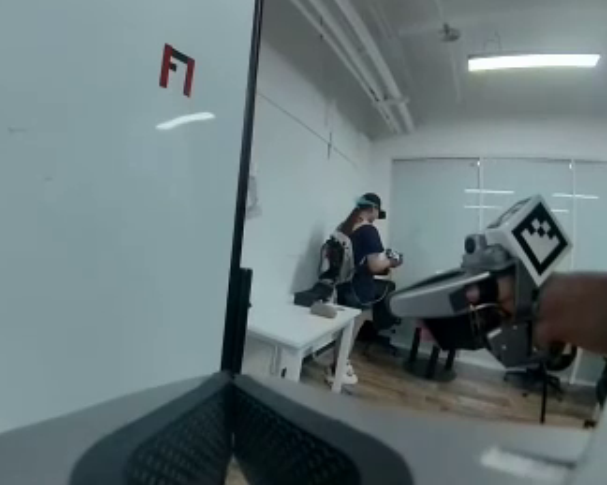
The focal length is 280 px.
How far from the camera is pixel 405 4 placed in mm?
2218

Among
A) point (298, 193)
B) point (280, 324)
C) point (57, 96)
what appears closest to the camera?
point (57, 96)

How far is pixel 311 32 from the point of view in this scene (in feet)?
7.906

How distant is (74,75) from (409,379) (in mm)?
3097

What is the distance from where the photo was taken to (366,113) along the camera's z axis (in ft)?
12.162

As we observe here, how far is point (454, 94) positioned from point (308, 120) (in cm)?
233.5

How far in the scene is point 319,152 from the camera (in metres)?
2.599

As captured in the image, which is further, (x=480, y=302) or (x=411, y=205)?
(x=411, y=205)

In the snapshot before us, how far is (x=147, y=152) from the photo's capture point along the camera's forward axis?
0.262m

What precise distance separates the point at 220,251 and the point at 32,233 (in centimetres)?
24.2

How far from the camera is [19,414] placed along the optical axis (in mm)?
152

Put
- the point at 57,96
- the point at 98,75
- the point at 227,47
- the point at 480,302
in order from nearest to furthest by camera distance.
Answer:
the point at 57,96 → the point at 98,75 → the point at 480,302 → the point at 227,47

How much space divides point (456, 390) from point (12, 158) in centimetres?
319.1

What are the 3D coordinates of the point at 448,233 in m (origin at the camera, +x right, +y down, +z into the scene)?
(1.771, -0.106, 3.463)

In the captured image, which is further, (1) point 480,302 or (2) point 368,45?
(2) point 368,45

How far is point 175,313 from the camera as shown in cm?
31.9

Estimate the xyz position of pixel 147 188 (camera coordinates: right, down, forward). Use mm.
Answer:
(-165, -60, 268)

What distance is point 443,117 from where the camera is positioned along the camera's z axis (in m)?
3.530

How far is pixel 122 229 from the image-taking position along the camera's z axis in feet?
0.809

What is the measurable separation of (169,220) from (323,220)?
2463 mm

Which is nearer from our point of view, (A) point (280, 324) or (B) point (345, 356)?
(A) point (280, 324)

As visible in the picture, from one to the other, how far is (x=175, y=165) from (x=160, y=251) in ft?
0.342

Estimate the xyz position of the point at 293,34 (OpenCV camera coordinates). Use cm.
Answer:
(0.4, -178.6, 214.6)
